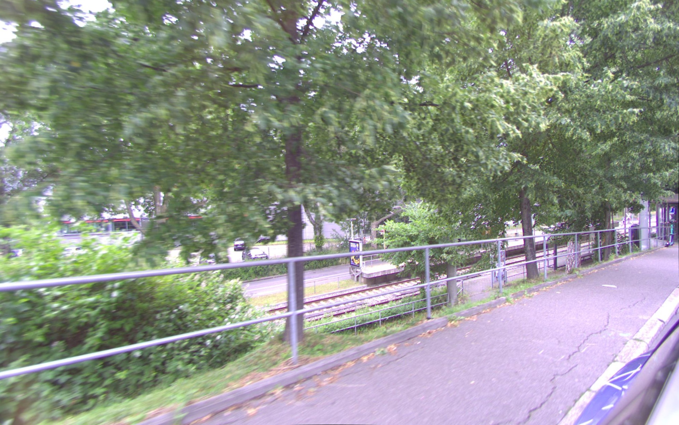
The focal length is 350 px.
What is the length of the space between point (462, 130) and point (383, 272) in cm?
2467

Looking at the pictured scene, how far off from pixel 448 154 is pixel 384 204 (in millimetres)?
1424

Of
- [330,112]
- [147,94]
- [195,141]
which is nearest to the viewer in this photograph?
[330,112]

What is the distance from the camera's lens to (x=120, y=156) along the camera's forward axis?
2979mm

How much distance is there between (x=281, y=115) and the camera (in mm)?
2482

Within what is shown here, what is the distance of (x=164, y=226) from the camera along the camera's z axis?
312cm

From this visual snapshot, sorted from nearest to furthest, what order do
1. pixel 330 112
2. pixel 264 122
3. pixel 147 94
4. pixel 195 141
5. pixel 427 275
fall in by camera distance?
pixel 264 122 → pixel 330 112 → pixel 147 94 → pixel 195 141 → pixel 427 275

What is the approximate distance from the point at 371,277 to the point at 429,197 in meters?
23.5

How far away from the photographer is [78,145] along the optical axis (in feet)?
8.77

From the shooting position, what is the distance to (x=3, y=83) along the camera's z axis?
2.82 metres

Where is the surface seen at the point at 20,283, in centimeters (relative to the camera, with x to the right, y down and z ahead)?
(-404, 93, 451)

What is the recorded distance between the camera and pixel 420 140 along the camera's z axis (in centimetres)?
516

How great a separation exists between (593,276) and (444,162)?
18.0 feet

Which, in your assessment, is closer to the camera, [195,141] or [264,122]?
[264,122]

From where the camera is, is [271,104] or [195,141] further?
[195,141]

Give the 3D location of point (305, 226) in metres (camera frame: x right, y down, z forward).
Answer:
(-0.36, 0.22, 4.30)

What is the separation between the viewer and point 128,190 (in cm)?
263

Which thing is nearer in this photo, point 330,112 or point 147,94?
point 330,112

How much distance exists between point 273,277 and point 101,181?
2986 cm

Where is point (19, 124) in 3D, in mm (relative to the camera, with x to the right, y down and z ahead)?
(-2733, -698, 3042)

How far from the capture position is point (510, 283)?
22.1m

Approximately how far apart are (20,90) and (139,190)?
5.32ft

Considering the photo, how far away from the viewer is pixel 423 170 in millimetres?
4599
